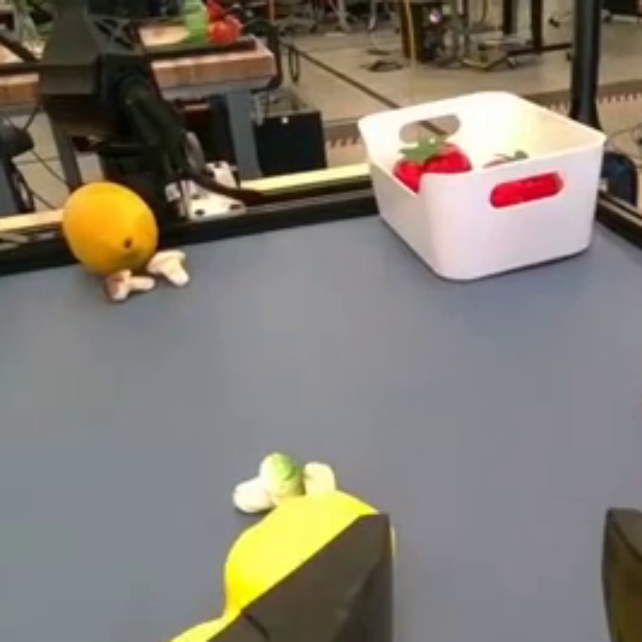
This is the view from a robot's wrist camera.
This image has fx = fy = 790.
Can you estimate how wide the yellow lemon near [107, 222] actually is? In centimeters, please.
It's about 6.7 centimeters across.
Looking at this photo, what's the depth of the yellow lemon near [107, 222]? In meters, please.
Maybe 0.574 meters.
